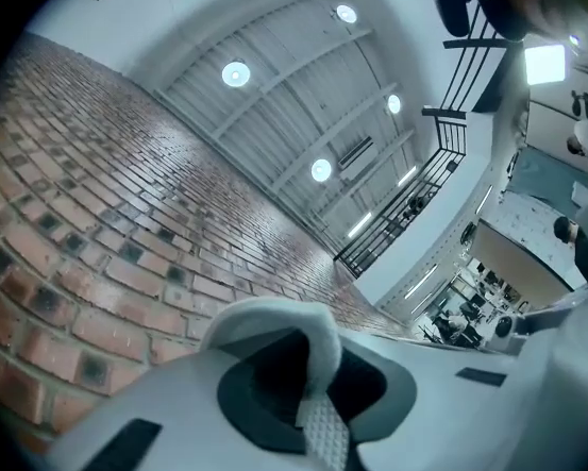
Estimate how far from the lens the spot at (261, 179) is. 4.14 m.
Is the spot at (371, 291) located more distant from the camera compared to the spot at (402, 186)? (Y/N) N.
What depth would a depth sensor at the camera report for the spot at (440, 232)? 2.30 m.
Distance from camera: which is greater, the spot at (328, 238) or the spot at (169, 170)? The spot at (328, 238).
distance camera the spot at (270, 190) 4.21 m.
I'm wondering how far the spot at (261, 179) is from the spot at (328, 238). 3.15 m.
